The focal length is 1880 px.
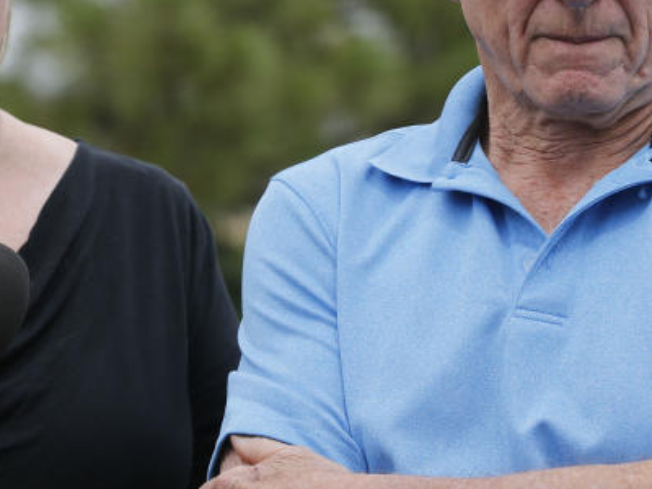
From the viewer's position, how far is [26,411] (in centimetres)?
321

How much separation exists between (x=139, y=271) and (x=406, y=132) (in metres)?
0.66

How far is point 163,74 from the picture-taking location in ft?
70.3

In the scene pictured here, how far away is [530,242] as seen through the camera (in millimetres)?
2704

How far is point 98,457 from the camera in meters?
3.22

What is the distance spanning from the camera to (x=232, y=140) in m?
21.8

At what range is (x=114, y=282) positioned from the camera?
3.38 metres

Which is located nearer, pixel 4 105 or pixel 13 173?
pixel 13 173

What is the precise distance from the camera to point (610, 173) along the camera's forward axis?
2.71 metres

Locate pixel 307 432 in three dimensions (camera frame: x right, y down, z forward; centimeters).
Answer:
(-3, 27, 270)

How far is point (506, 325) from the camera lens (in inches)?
104

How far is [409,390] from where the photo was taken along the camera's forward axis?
2651mm

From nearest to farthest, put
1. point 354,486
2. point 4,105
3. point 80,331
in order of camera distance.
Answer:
point 354,486
point 80,331
point 4,105

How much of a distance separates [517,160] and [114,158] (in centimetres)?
105

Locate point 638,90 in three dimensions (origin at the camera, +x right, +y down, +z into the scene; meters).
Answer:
(0.45, -0.22, 2.72)

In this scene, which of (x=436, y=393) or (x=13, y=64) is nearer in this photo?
(x=436, y=393)

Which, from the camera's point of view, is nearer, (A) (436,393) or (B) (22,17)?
(A) (436,393)

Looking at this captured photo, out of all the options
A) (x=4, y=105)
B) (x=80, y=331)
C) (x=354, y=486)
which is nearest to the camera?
(x=354, y=486)

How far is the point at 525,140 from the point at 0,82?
63.3 ft

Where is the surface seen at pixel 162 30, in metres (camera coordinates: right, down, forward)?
(-1.85, -2.43, 21.15)

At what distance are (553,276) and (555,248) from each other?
0.04 meters

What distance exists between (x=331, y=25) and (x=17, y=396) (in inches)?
819

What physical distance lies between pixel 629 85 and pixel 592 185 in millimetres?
157
